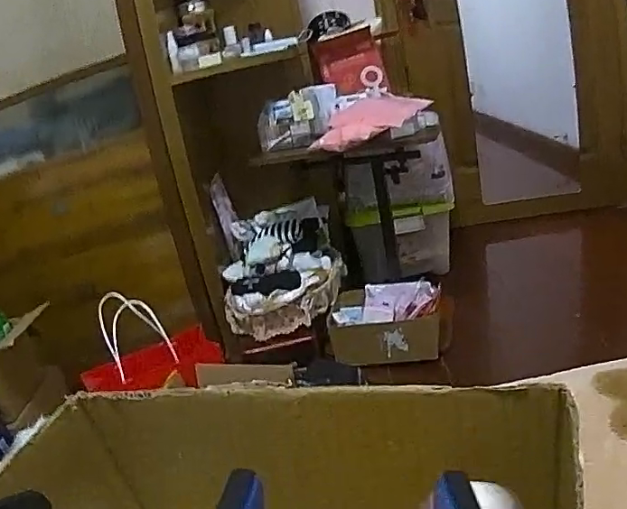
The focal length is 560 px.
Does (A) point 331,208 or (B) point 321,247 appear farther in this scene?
(A) point 331,208

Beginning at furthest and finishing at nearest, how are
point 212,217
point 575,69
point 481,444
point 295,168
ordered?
1. point 575,69
2. point 295,168
3. point 212,217
4. point 481,444

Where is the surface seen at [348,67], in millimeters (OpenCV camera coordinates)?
(94, -551, 1570)

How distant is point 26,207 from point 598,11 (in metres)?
1.902

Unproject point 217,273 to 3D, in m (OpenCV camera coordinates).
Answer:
(-0.227, 0.043, 1.309)

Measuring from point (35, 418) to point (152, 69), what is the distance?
779 millimetres

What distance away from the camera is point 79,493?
0.845ft

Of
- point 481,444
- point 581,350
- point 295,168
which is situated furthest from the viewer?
point 295,168

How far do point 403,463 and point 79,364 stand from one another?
4.690ft

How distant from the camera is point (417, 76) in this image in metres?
1.734

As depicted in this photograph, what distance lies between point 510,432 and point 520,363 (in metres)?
1.068

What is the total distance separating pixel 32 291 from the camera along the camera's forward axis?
1.393 m

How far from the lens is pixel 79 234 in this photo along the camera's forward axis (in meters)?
1.350

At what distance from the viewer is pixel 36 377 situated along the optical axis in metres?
1.091

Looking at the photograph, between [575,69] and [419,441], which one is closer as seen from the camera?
[419,441]

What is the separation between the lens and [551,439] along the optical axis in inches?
7.28

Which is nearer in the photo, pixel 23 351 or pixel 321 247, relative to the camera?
pixel 23 351

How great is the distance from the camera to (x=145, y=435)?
0.262 meters

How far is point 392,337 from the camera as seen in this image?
1.168 metres

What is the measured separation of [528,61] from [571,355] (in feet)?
3.602

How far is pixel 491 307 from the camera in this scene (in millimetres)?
1422

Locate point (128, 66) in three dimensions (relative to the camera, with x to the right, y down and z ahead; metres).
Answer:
(-0.404, -0.423, 1.135)

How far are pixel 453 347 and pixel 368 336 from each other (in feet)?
0.786
